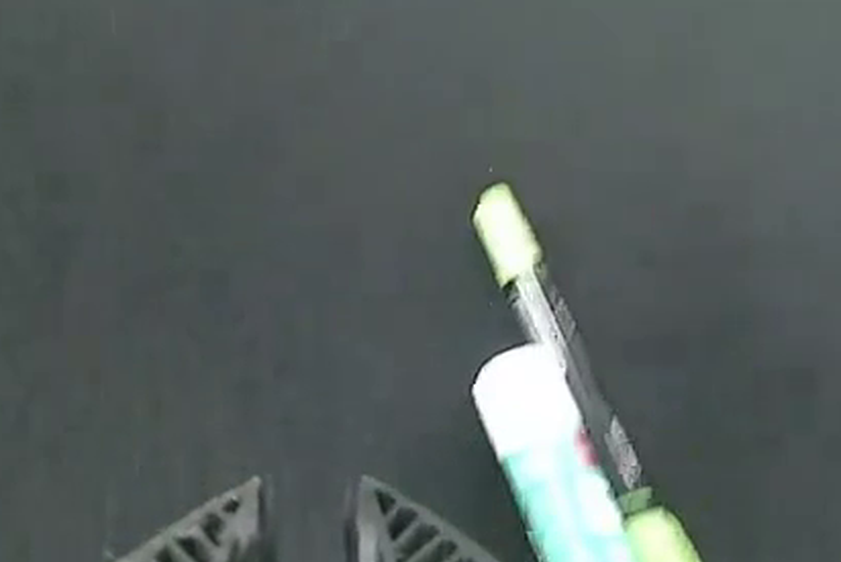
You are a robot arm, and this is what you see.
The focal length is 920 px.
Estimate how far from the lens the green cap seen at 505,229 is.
10.1 in
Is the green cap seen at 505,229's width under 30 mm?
Yes
